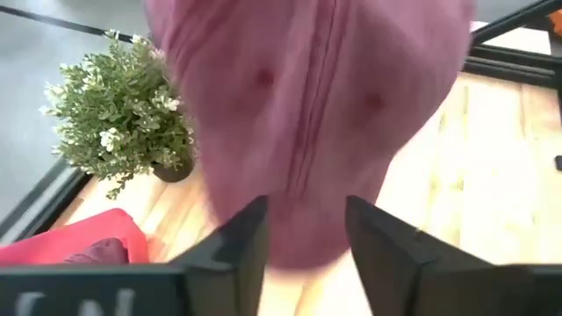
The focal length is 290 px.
Question: Tool frame: the cloth seen at column 314, row 78's up/down offset from the tool axis (inches)?
Answer: 1.9 up

Question: Estimate how far from the lens the cloth seen at column 314, row 78 is. [inches] Just the number.
Answer: 4.7

